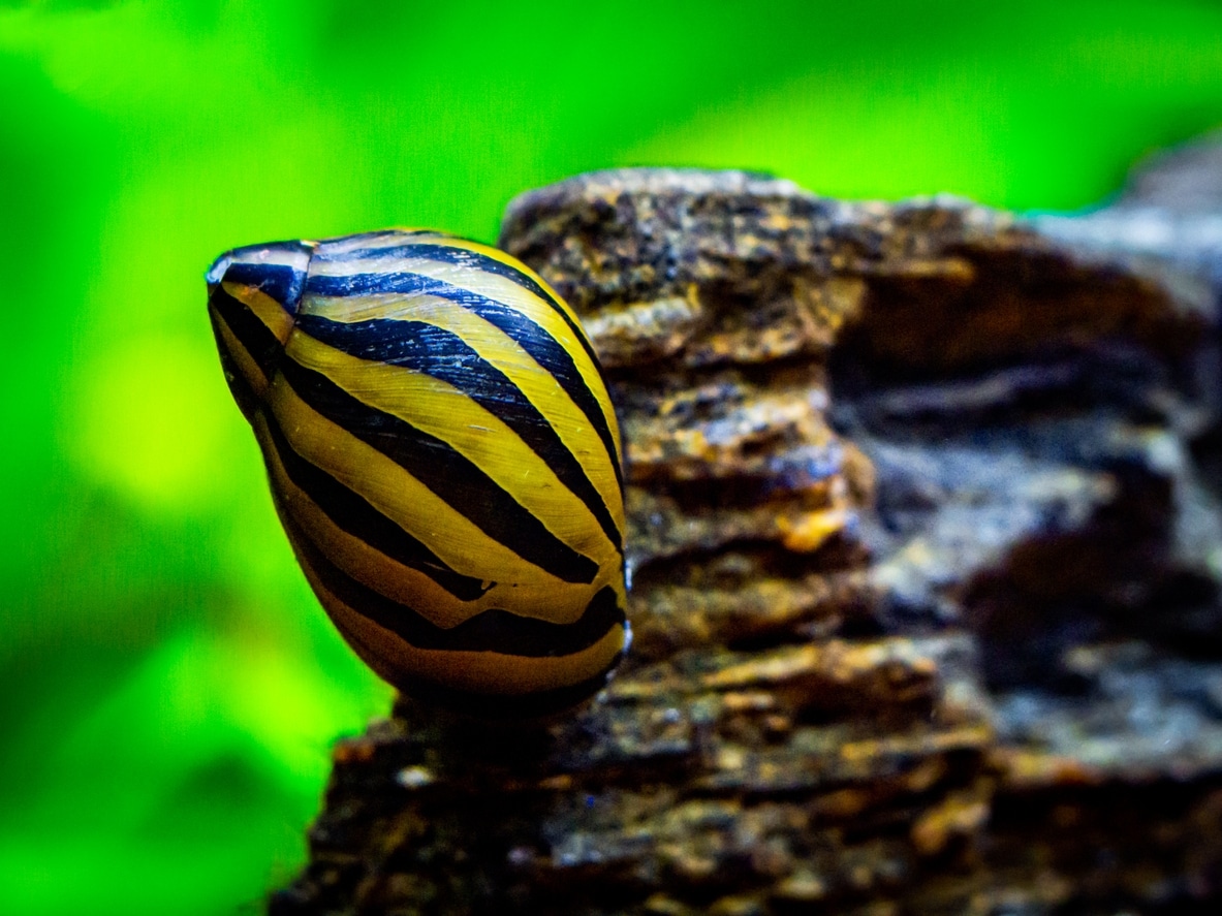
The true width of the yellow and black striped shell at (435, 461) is 1.4 cm.
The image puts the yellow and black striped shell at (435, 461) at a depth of 4.2 cm.
